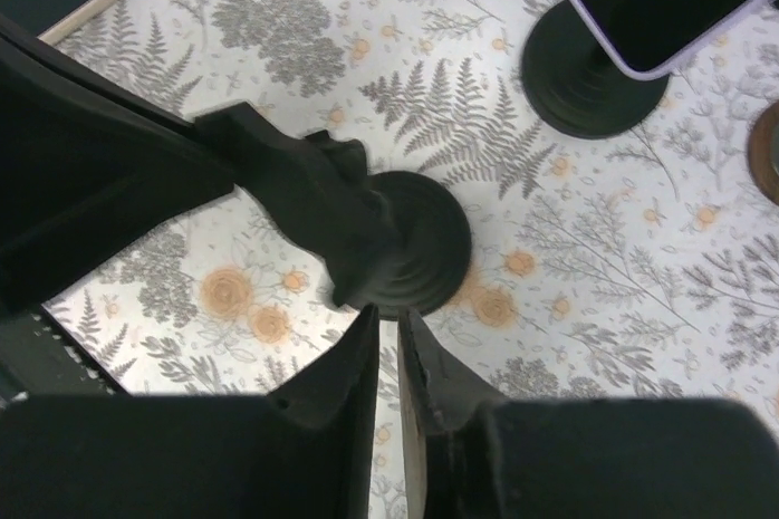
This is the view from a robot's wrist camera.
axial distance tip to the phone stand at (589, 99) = 23.8 cm.
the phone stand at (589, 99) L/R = Right.
